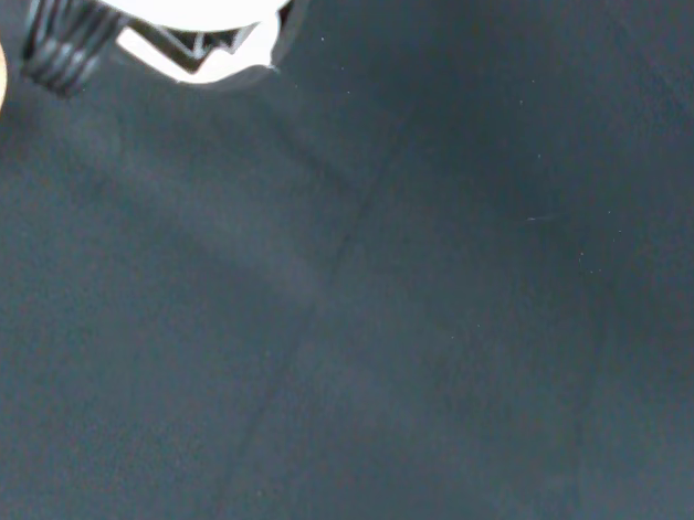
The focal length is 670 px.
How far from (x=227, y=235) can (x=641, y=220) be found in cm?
36.2

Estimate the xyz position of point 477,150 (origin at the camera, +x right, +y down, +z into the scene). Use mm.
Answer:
(86, -72, 445)

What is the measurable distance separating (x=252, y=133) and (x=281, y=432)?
0.151 metres

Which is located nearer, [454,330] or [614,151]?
[454,330]

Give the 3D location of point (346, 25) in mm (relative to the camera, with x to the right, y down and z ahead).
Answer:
(0, -138, 399)

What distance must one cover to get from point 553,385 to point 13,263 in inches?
12.86

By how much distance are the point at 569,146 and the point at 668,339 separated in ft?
0.562

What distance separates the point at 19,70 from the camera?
0.942ft

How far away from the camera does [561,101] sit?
51.0 centimetres

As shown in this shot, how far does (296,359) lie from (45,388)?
0.115 meters

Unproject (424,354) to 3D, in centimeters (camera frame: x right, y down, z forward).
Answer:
(4.4, 5.4, 38.4)

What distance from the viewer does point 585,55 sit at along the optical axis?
0.540m

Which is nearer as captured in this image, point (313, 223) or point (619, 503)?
point (313, 223)

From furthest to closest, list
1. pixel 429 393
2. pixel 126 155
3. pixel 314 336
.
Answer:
1. pixel 429 393
2. pixel 314 336
3. pixel 126 155

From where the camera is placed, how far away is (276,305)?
33.6 cm

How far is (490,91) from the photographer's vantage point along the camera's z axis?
463mm

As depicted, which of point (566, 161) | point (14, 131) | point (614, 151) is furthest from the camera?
point (614, 151)

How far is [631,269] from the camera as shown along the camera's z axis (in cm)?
51.9

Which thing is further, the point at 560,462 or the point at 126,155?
the point at 560,462

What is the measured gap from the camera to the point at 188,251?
314mm

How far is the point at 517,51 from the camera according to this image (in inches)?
19.30

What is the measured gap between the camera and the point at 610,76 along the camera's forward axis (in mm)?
555

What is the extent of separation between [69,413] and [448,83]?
30.1 centimetres
